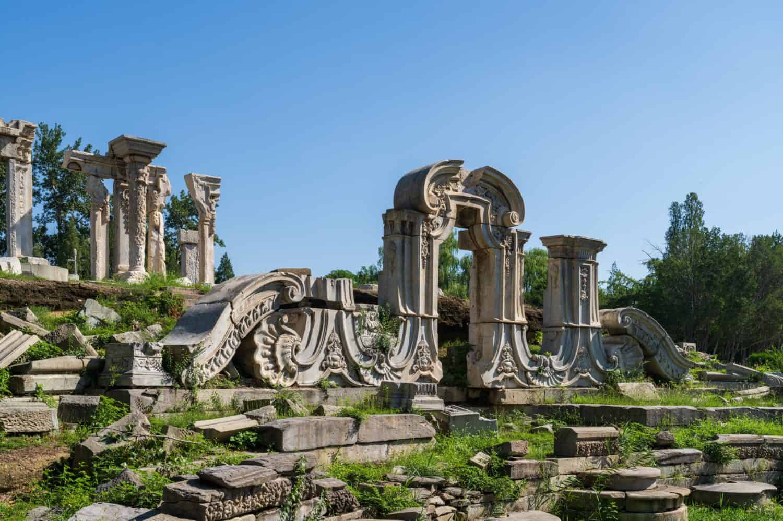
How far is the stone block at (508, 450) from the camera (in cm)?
807.0
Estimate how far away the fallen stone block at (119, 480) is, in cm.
591.8
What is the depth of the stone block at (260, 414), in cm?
787.5
